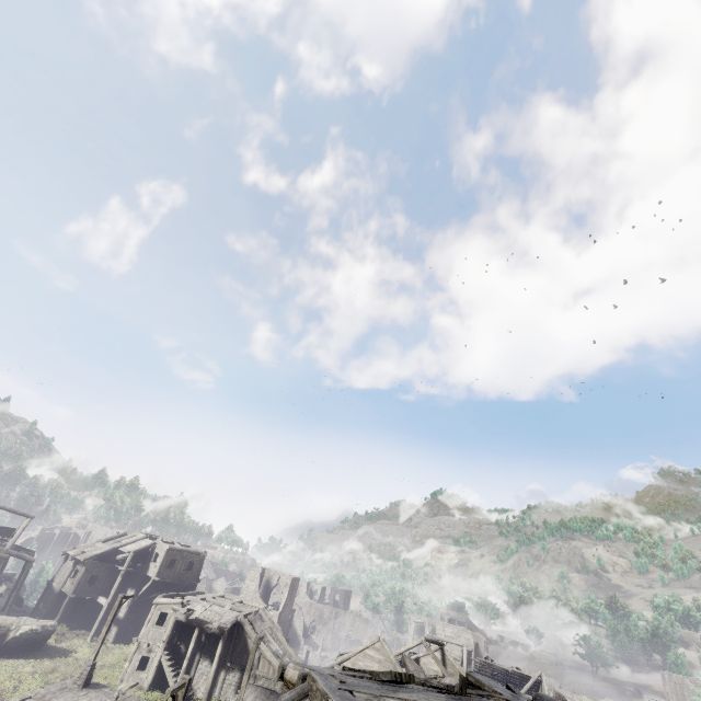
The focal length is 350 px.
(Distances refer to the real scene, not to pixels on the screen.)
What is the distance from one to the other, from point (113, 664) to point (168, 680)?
723 centimetres

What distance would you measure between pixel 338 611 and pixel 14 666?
66.8 meters

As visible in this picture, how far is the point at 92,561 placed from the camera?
35688 mm

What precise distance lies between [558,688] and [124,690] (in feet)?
288

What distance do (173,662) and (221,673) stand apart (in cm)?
389

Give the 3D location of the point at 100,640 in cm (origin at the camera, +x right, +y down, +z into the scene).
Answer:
(-1622, 1878, 2272)

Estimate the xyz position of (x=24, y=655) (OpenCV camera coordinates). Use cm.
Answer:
(-2529, 2368, 2720)

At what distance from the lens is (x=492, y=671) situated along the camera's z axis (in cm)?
4700

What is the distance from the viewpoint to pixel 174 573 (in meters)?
37.6

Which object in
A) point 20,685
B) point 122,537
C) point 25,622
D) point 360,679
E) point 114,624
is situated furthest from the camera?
point 122,537

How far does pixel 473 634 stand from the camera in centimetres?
5825

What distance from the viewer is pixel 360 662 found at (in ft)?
102

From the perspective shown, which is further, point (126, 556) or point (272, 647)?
point (126, 556)

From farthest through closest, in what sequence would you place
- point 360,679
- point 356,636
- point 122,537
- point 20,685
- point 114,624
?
point 356,636, point 122,537, point 114,624, point 20,685, point 360,679

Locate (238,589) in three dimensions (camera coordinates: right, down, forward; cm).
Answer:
(-2312, 4929, 7219)

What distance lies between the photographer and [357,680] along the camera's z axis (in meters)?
6.27

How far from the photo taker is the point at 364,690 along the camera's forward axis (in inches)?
223

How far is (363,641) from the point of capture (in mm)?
74250

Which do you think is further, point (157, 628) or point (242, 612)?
point (242, 612)

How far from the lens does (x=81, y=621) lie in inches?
1421

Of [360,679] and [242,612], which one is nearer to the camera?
[360,679]

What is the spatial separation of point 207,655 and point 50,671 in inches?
428

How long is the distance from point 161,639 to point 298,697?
104 feet
